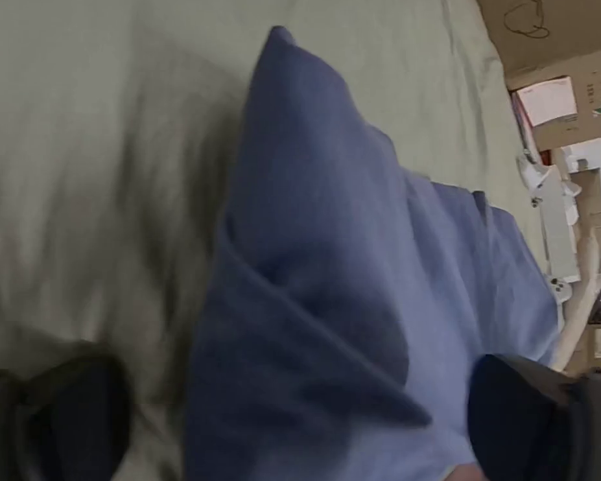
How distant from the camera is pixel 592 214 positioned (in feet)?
4.56

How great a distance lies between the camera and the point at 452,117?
1.018 feet

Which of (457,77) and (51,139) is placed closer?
(51,139)

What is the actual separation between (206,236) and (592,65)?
2.997ft

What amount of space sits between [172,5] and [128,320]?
106 millimetres

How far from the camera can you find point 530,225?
0.59m

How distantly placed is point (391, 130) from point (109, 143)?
6.60 inches

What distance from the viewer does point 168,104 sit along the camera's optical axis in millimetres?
106

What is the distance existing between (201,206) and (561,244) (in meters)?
0.89

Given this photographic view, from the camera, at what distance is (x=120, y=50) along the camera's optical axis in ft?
0.31

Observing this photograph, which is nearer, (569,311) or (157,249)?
(157,249)

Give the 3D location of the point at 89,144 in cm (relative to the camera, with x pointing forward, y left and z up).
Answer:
(8.7, 5.8, 2.5)

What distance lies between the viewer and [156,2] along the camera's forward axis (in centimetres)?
10.3

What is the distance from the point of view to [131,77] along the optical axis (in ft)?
0.32

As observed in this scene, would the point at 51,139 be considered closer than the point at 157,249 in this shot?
Yes

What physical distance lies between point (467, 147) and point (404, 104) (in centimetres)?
13.4

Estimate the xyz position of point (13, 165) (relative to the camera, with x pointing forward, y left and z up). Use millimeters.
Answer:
(72, 71, 16)

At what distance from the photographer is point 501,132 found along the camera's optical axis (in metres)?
0.50

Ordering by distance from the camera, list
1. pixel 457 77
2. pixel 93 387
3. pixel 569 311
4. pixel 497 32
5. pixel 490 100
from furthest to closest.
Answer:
pixel 569 311 > pixel 497 32 > pixel 490 100 > pixel 457 77 > pixel 93 387

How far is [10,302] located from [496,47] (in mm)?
969

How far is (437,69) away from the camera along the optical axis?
305 mm

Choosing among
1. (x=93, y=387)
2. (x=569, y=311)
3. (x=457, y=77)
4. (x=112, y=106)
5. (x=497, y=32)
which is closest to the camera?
(x=93, y=387)

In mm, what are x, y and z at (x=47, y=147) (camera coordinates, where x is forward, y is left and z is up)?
(78, 65, 22)
